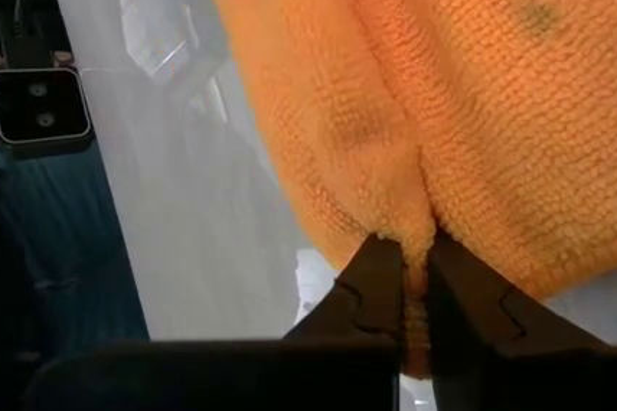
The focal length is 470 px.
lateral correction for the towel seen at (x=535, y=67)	right
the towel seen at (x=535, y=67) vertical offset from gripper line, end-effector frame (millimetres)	up by 42
